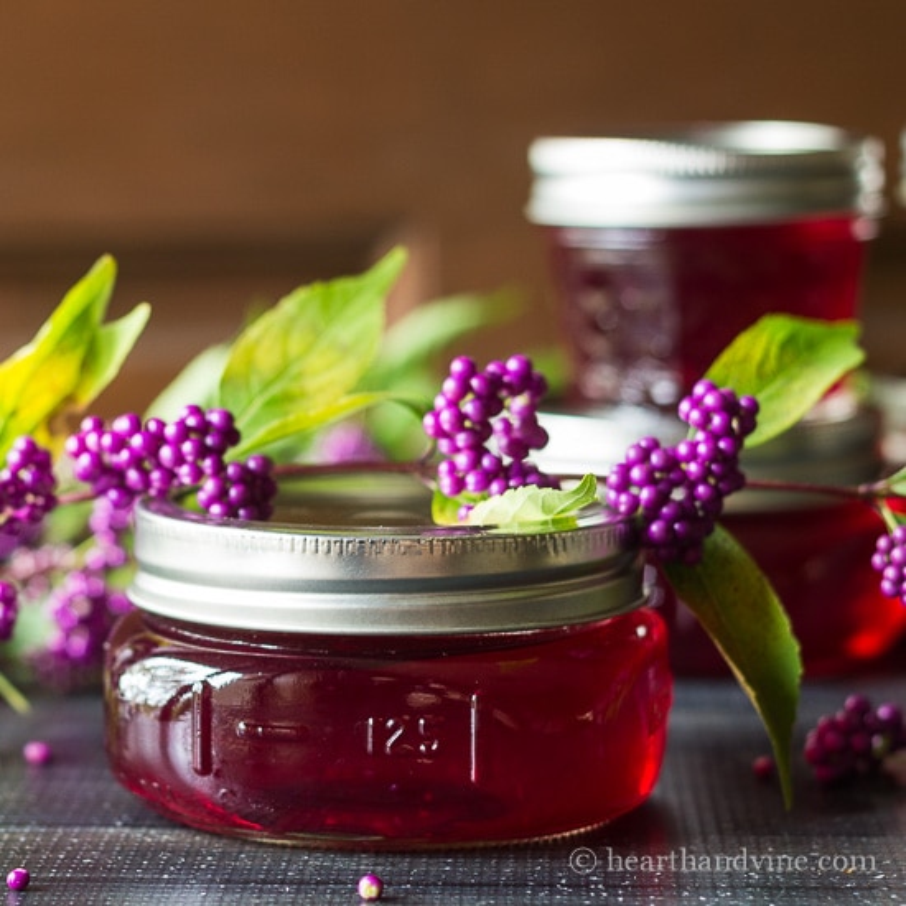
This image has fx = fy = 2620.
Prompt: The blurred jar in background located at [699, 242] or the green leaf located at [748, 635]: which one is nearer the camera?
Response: the green leaf

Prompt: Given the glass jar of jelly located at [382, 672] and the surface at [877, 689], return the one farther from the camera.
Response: the surface at [877, 689]

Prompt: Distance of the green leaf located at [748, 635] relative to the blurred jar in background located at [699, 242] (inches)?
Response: approx. 5.6 inches

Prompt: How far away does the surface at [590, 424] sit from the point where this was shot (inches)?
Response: approx. 22.3 inches

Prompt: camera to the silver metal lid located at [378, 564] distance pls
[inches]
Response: approx. 17.0 inches

